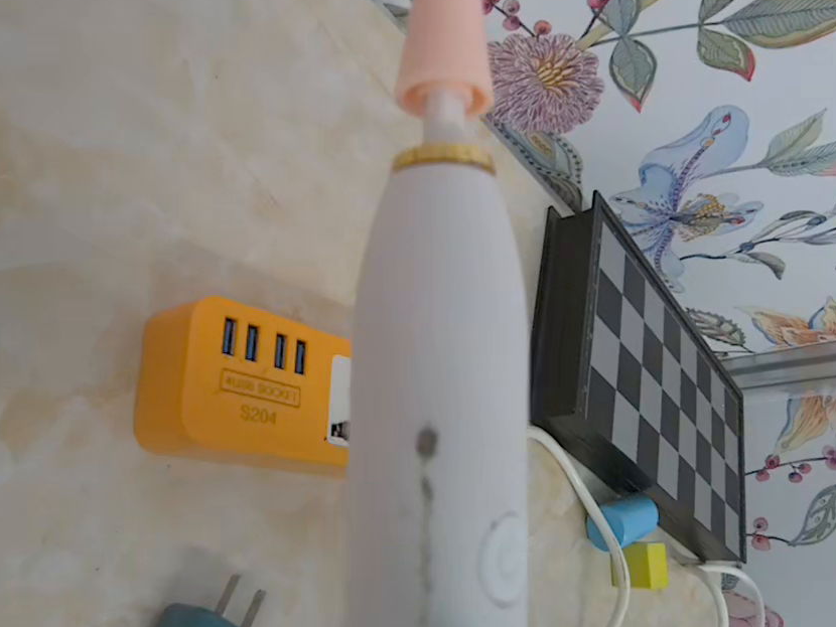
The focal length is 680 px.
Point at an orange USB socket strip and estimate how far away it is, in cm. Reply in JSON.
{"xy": [241, 381], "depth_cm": 23.2}
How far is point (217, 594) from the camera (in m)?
0.25
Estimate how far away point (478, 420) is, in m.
0.07
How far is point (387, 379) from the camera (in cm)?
7.3
